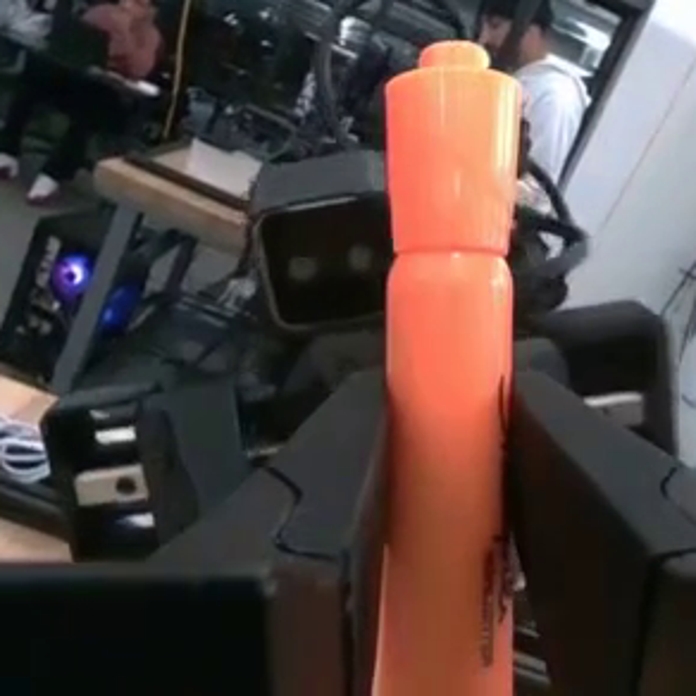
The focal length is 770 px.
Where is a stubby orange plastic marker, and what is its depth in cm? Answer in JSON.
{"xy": [451, 101], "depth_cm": 9.8}
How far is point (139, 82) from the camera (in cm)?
399.9
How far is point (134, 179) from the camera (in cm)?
178.0
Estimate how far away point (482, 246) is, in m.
0.097
